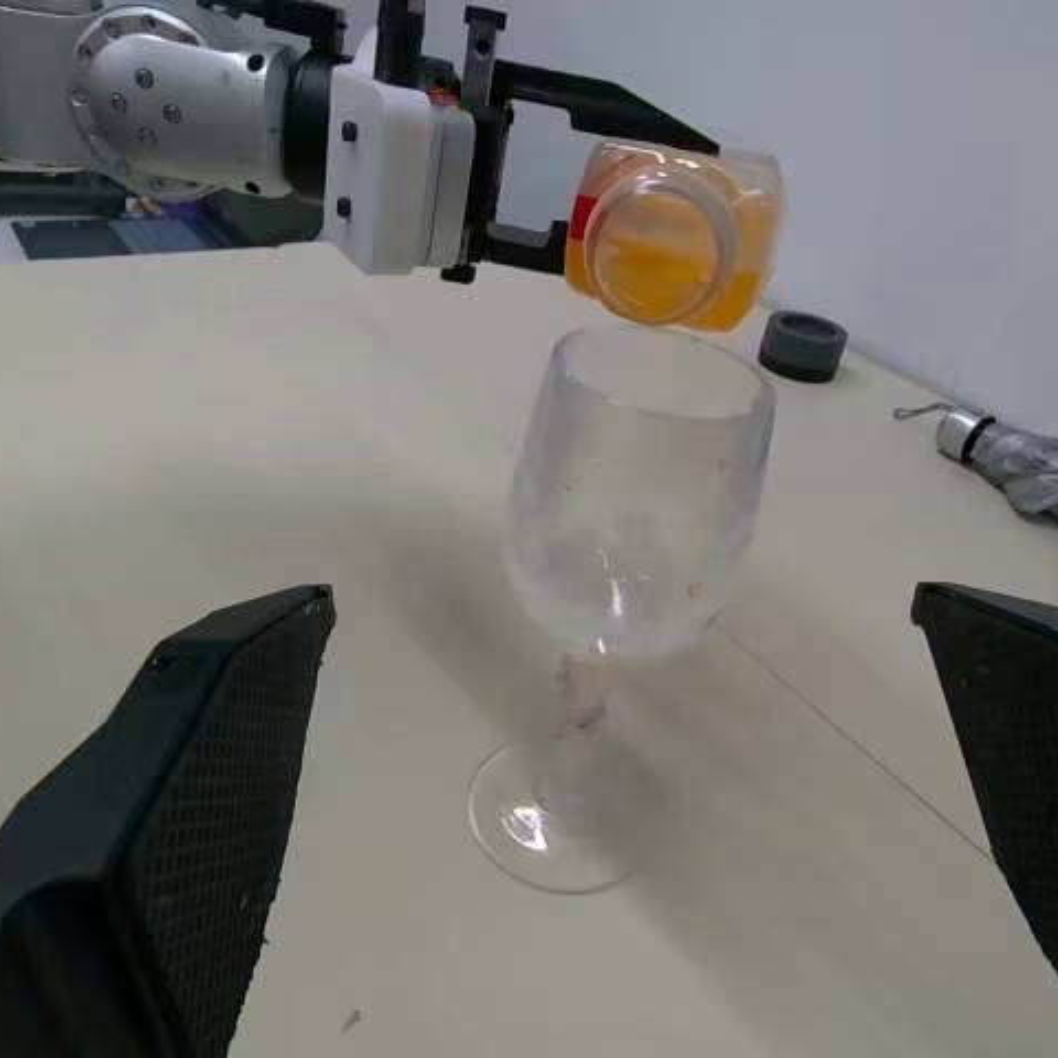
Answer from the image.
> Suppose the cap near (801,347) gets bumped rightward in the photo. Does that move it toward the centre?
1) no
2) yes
1) no
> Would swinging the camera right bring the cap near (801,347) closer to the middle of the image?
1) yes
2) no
1) yes
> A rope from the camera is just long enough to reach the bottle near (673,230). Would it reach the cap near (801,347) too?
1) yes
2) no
2) no
